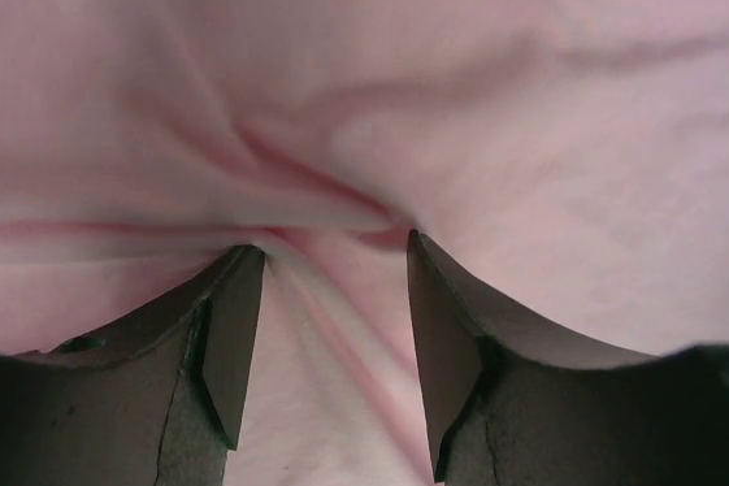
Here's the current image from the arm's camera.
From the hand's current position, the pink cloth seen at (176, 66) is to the left.
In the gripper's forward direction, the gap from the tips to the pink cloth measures 2.4cm.
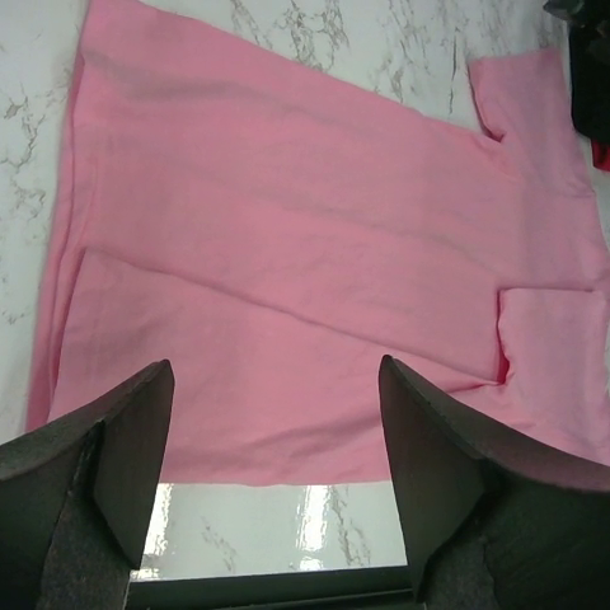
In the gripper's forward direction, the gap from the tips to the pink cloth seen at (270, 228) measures 21.0cm.
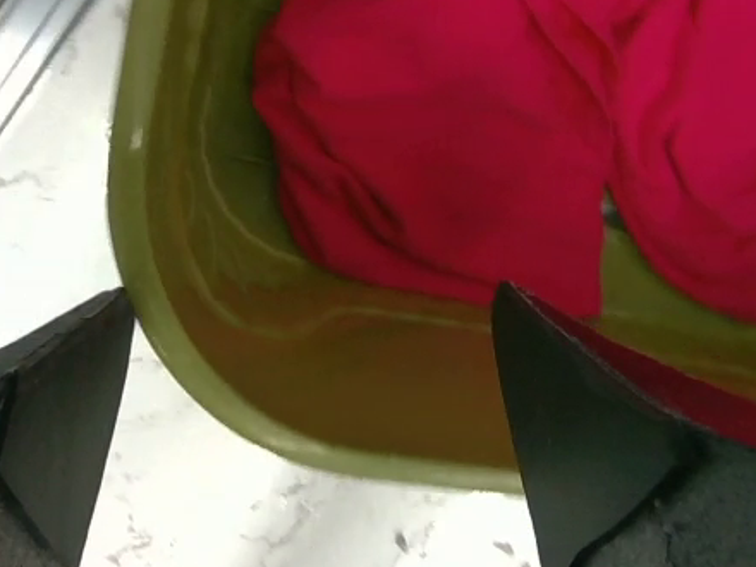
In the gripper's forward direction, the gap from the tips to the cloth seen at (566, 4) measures 15.5cm.
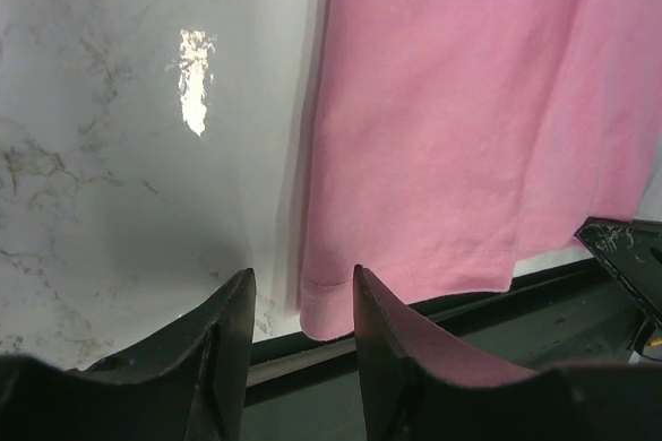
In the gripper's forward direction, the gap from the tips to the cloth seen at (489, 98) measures 6.2cm.
